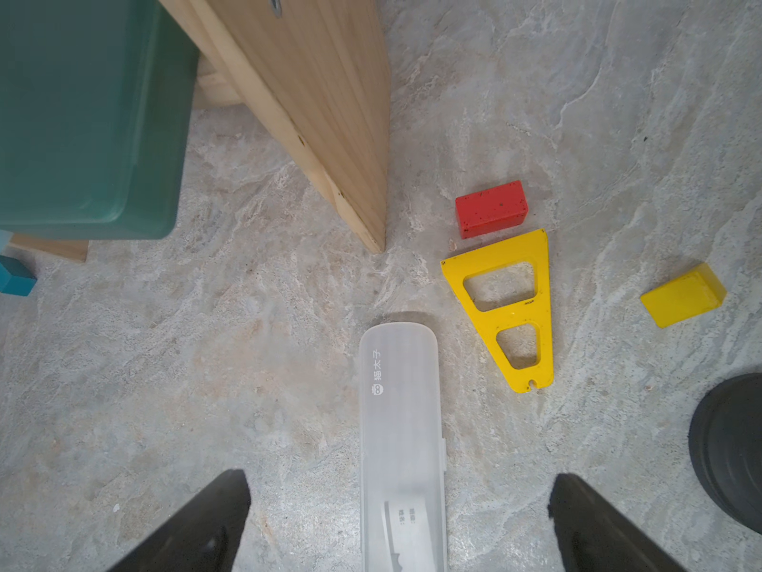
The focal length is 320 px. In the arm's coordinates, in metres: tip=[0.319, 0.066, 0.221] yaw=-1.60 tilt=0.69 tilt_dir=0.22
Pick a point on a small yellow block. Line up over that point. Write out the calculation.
Small yellow block: at (692, 294)
Spot straight below the gripper: (443, 409)
Error right in the image ≈ 0.197 m
Error up in the image ≈ 0.089 m
Image right, in the arm's axes = (cos(yaw), sin(yaw)) = (cos(-1.60), sin(-1.60)) = (-0.029, -1.000)
Image up, in the arm's axes = (-sin(yaw), cos(yaw)) = (1.000, -0.029)
Move = error right × image right + error up × image up = 0.197 × (-0.029, -1.000) + 0.089 × (1.000, -0.029) = (0.083, -0.200) m
New position = tip + move = (0.319, 0.066) + (0.083, -0.200) = (0.402, -0.134) m
Distance to move = √(0.083² + (-0.200)²) = 0.217 m
Lined up to begin with (within 0.02 m)? 0.217 ≥ 0.02, so no
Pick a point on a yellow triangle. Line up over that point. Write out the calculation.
Yellow triangle: at (527, 247)
Spot straight below the gripper: (443, 409)
Error right in the image ≈ 0.079 m
Error up in the image ≈ 0.135 m
Image right, in the arm's axes = (cos(yaw), sin(yaw)) = (cos(-1.60), sin(-1.60)) = (-0.029, -1.000)
Image up, in the arm's axes = (-sin(yaw), cos(yaw)) = (1.000, -0.029)
Move = error right × image right + error up × image up = 0.079 × (-0.029, -1.000) + 0.135 × (1.000, -0.029) = (0.133, -0.083) m
New position = tip + move = (0.319, 0.066) + (0.133, -0.083) = (0.452, -0.017) m
Distance to move = √(0.133² + (-0.083)²) = 0.157 m
Lined up to begin with (within 0.02 m)? 0.157 ≥ 0.02, so no
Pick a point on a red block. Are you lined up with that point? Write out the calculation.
Red block: at (495, 209)
Spot straight below the gripper: (443, 409)
Error right in the image ≈ 0.051 m
Error up in the image ≈ 0.165 m
Image right, in the arm's axes = (cos(yaw), sin(yaw)) = (cos(-1.60), sin(-1.60)) = (-0.029, -1.000)
Image up, in the arm's axes = (-sin(yaw), cos(yaw)) = (1.000, -0.029)
Move = error right × image right + error up × image up = 0.051 × (-0.029, -1.000) + 0.165 × (1.000, -0.029) = (0.164, -0.056) m
New position = tip + move = (0.319, 0.066) + (0.164, -0.056) = (0.483, 0.010) m
Distance to move = √(0.164² + (-0.056)²) = 0.173 m
Lined up (within 0.02 m)? 0.173 ≥ 0.02, so no
